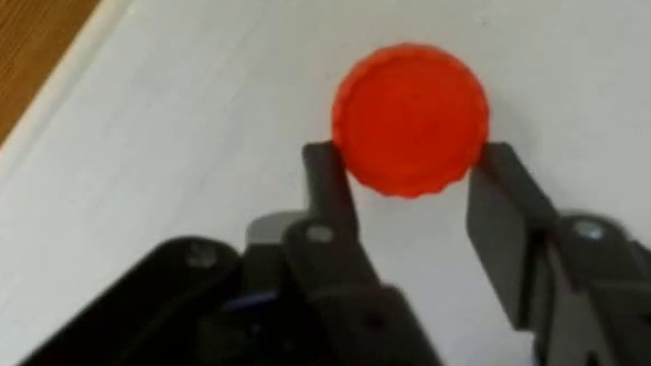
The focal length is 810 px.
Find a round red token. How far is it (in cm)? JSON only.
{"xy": [411, 100], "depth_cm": 16.4}
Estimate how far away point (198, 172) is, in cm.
19.7
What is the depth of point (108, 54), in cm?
19.1
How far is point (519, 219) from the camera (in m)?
0.138
